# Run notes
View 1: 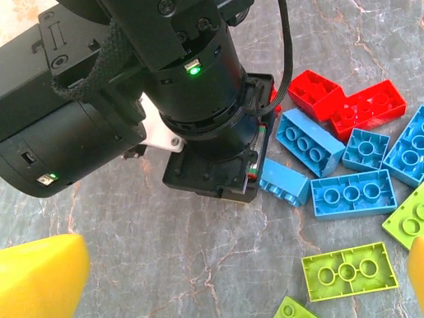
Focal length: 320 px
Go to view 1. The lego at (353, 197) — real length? 65 millimetres.
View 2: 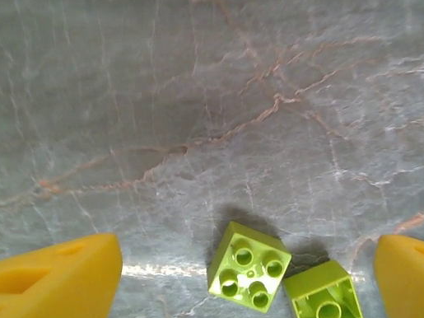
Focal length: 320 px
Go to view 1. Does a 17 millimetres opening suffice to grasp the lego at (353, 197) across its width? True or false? False.
